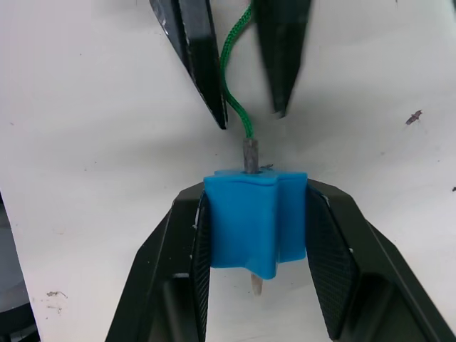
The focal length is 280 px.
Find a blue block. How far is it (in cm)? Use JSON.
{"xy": [257, 209], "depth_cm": 7.9}
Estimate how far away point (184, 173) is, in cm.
11.0
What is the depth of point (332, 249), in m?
0.068
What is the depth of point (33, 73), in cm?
11.0
